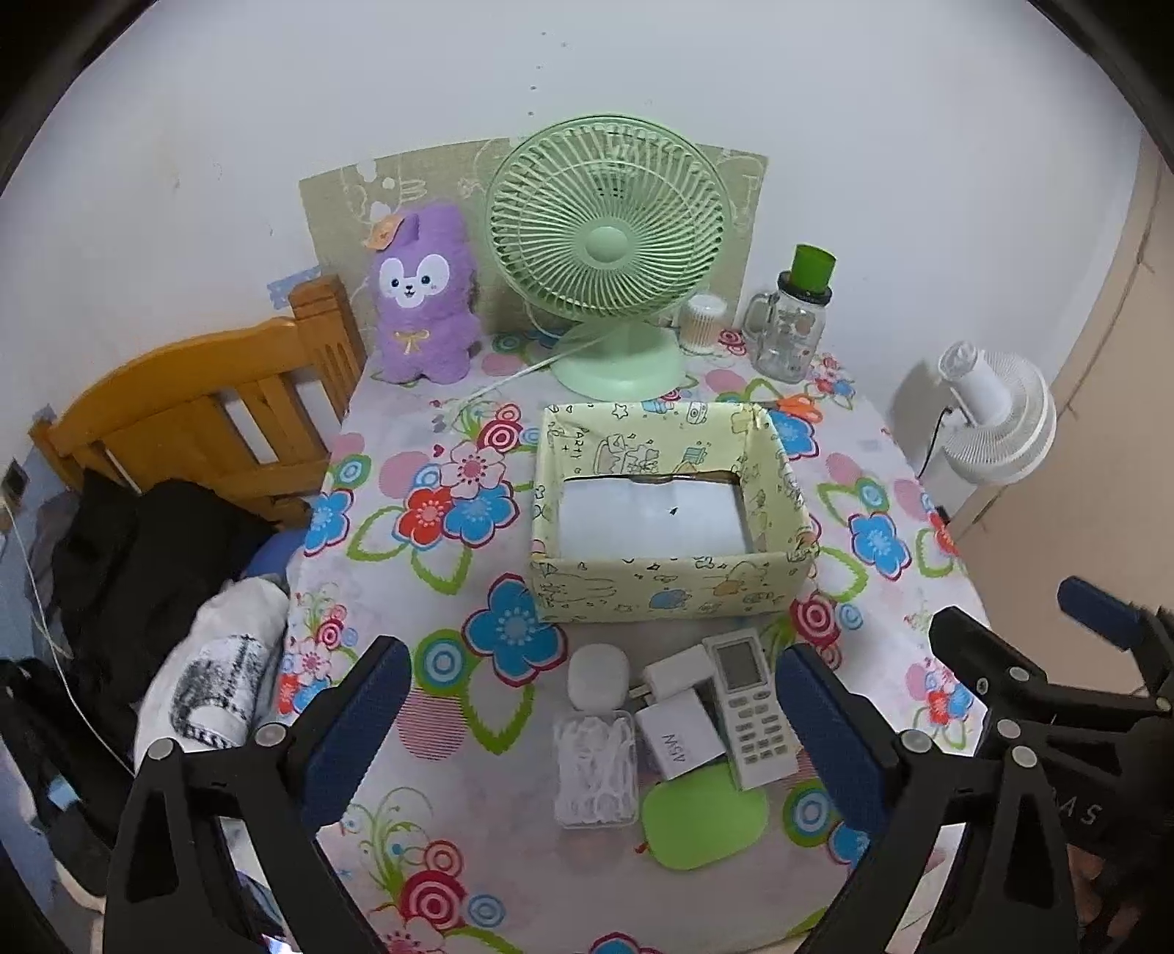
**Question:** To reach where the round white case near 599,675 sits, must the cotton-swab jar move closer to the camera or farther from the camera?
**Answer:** closer

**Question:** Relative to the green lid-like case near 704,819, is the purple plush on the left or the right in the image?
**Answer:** left

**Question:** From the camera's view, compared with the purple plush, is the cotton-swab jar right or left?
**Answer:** right

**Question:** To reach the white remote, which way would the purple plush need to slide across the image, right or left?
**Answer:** right

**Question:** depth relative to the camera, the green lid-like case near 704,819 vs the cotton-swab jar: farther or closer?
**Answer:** closer

